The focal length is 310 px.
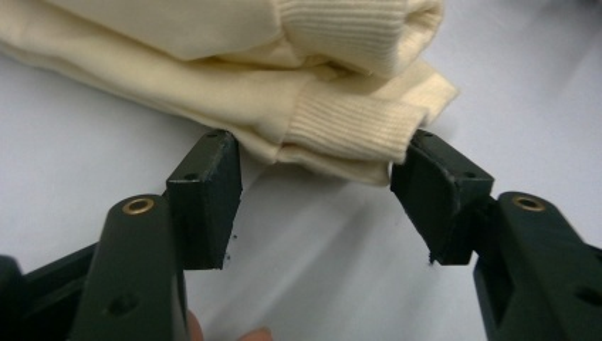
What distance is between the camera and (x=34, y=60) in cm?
11.3

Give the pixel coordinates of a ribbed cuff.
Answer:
(347, 124)

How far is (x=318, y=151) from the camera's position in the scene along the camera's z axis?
0.087m

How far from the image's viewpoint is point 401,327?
0.333 ft

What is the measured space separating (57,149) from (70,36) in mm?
39

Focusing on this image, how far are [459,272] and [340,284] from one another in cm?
4.8

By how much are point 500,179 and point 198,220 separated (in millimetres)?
138

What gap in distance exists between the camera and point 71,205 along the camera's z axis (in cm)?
9.9

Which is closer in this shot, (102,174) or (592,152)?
(102,174)

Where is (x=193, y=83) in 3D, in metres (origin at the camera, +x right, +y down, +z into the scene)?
(-0.031, -0.026, 0.091)

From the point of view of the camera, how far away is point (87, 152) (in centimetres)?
10.8

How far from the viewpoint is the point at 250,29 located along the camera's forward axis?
79 mm

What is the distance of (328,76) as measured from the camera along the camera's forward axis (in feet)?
0.290

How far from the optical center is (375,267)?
109 mm

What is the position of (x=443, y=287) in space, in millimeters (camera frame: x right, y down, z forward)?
(52, 43, 111)

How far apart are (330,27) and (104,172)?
3.49 inches

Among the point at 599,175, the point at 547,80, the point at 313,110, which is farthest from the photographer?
the point at 547,80

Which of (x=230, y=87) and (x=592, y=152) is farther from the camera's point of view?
(x=592, y=152)
